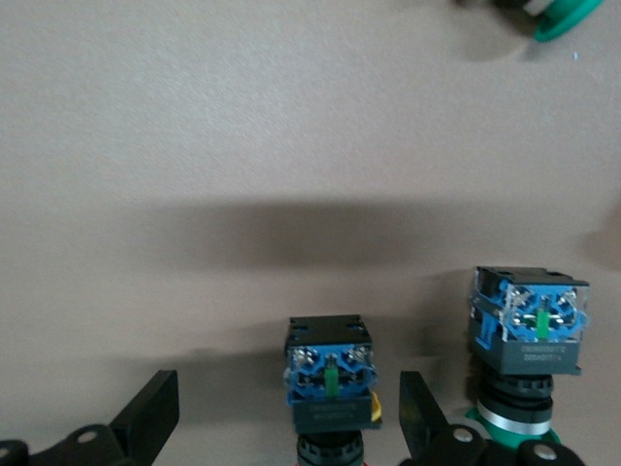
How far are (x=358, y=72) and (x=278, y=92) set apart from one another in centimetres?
3.4

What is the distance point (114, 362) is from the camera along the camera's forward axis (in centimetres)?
17.0

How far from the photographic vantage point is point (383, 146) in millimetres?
160

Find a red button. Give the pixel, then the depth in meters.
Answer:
(330,383), 0.150 meters

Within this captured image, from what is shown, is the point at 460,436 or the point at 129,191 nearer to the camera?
the point at 460,436

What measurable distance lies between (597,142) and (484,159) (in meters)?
0.052

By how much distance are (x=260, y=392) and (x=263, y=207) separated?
0.089m

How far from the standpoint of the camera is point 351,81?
6.06 inches

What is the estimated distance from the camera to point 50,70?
0.476ft

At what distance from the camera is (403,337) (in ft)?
0.585

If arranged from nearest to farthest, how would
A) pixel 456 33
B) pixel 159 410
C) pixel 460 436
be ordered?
pixel 460 436 → pixel 159 410 → pixel 456 33

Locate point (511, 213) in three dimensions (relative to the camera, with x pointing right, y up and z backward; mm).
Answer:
(90, 11, -170)

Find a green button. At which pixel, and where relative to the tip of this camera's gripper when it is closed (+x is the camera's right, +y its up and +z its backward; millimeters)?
[529, 330], offset (100, 23, 9)

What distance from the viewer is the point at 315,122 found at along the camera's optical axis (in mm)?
156

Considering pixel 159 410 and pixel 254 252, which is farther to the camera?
pixel 254 252

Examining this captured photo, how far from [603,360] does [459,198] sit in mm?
116

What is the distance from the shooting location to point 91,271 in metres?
0.161

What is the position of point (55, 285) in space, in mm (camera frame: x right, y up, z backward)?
(-112, -21, -161)

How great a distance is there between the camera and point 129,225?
0.521 ft
